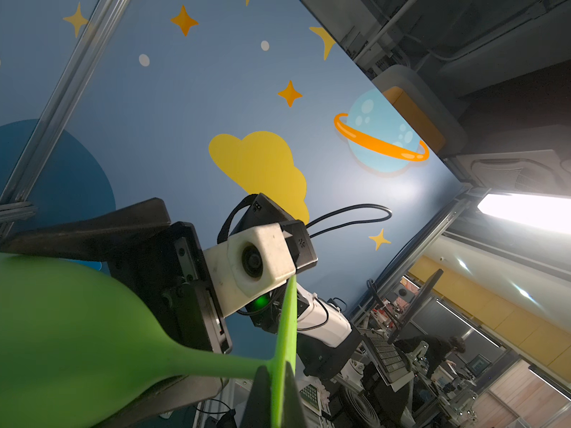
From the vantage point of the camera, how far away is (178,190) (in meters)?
0.68

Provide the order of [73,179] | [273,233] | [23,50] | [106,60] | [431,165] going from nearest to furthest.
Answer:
[273,233] < [23,50] < [106,60] < [73,179] < [431,165]

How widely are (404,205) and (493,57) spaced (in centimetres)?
191.5

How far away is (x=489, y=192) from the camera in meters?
0.68

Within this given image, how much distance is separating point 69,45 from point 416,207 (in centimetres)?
99.1

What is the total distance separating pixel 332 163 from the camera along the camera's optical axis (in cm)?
72.3

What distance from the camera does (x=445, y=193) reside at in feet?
2.60

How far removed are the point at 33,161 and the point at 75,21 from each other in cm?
33.4

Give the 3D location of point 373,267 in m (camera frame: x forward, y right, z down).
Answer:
(0.814, 0.292, 0.173)

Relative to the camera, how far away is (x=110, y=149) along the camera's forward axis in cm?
62.9

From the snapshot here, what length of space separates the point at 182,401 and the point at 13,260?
0.357 feet

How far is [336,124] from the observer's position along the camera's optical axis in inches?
27.59

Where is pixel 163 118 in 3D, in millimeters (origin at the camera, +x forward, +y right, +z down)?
(633, -324, -233)

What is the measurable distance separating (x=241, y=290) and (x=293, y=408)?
0.09m

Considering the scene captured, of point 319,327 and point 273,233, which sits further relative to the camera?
point 319,327

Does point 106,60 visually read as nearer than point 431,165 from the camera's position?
Yes

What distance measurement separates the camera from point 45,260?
0.10 metres

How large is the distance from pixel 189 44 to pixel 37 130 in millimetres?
427

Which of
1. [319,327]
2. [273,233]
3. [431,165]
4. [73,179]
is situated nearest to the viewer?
[273,233]

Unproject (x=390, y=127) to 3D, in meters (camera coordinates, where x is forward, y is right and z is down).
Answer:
(0.725, 0.297, -0.226)

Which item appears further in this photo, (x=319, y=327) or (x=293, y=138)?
(x=293, y=138)

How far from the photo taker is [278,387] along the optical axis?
76mm

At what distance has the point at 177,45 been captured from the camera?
0.61m
